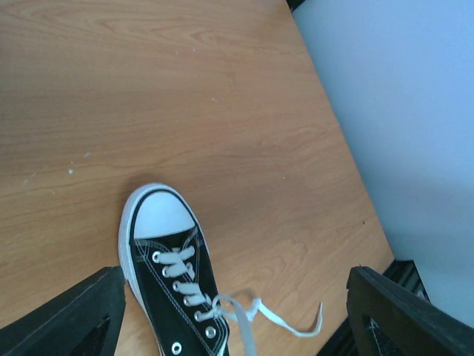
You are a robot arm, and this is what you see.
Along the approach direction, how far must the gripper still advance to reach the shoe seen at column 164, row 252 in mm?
145 millimeters
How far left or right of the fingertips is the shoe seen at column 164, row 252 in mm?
67 millimeters to the left
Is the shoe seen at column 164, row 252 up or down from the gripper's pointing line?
down
